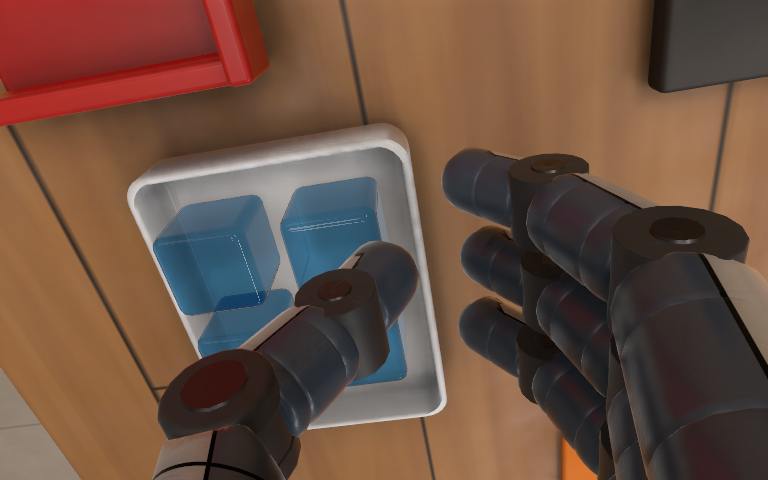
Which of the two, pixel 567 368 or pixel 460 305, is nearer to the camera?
pixel 567 368

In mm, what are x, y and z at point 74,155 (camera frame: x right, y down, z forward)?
(-118, -32, 191)

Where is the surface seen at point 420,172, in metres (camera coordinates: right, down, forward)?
(0.014, -0.026, 0.192)

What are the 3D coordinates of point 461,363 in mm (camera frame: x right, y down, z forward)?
(37, 59, 239)

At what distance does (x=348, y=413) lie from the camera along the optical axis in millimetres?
229

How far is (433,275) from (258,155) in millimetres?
90

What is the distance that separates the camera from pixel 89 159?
19.1cm

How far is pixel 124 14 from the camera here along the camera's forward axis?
159 mm

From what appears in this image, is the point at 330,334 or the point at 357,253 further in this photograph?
the point at 357,253

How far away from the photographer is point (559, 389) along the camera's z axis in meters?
0.113

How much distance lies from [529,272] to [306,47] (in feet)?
0.365

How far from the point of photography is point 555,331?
0.340 ft

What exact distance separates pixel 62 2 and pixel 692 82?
20.4 cm

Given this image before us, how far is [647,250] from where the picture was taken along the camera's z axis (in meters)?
0.070

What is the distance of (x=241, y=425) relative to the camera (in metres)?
0.084

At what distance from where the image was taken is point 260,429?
3.47 inches

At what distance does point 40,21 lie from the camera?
0.160 metres

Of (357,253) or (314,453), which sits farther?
(314,453)

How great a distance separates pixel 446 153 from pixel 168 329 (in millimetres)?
150

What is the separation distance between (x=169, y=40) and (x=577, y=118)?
0.471 feet

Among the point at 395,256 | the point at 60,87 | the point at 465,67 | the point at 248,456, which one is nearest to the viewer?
the point at 248,456

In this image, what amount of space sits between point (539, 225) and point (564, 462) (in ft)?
0.718

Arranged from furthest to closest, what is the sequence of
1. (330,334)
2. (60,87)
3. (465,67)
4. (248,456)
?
(465,67), (60,87), (330,334), (248,456)
